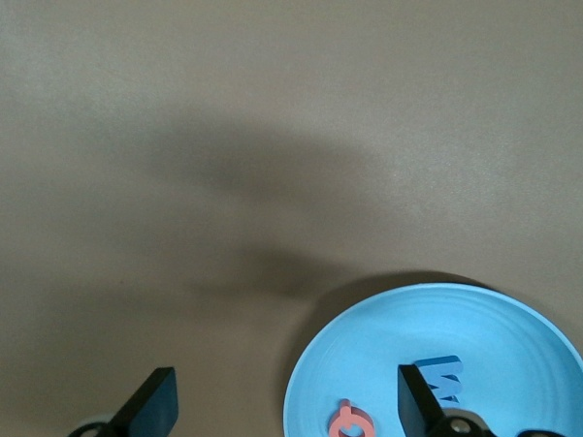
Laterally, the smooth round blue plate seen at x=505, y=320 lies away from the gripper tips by 13cm to the right.
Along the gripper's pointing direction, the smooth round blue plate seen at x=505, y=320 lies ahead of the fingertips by 7cm.
